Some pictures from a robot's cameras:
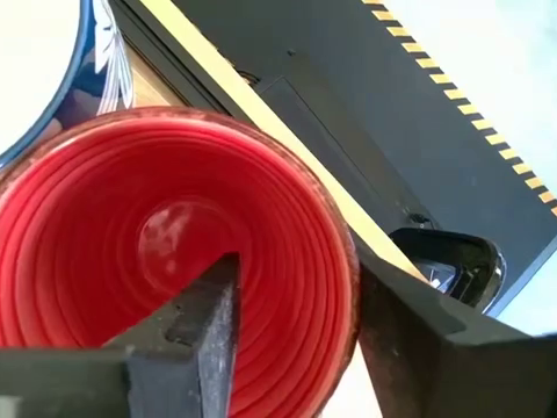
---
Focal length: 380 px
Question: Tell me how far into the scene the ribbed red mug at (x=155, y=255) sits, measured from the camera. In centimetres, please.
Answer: 13.4 cm.

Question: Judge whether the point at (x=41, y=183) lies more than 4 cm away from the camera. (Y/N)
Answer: Y.

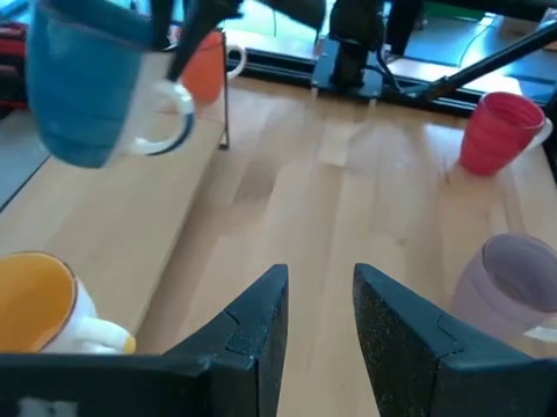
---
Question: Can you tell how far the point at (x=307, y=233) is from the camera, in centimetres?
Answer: 48.7 cm.

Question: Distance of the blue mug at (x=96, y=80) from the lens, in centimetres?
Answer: 24.0 cm.

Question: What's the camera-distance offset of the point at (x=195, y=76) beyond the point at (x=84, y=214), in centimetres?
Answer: 18.3 cm.

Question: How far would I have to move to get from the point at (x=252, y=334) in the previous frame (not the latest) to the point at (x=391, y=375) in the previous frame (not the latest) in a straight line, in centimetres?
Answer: 4.7 cm.

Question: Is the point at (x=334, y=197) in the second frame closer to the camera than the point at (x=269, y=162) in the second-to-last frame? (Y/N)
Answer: N.

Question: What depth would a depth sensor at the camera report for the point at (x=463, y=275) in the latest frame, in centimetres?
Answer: 39.3 cm.

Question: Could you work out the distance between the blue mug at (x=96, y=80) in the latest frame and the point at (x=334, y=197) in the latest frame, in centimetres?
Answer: 35.8 cm.

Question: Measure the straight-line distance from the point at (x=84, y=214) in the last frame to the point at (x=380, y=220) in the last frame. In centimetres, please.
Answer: 36.9 cm.

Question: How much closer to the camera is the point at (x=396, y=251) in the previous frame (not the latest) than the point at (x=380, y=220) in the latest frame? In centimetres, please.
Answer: 27.2 cm.

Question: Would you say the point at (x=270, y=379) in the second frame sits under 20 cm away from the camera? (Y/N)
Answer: Y.

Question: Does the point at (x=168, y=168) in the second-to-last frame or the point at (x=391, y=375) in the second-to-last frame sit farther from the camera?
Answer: The point at (x=168, y=168) in the second-to-last frame.

